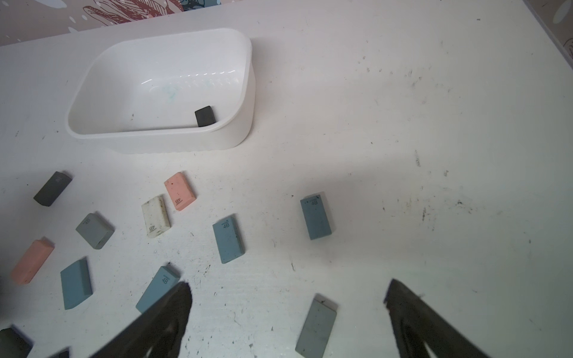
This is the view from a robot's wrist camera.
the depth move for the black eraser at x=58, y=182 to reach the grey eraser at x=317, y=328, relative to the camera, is closer
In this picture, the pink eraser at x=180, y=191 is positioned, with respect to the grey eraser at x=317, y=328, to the left.
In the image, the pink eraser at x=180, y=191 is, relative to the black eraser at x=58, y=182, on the right.
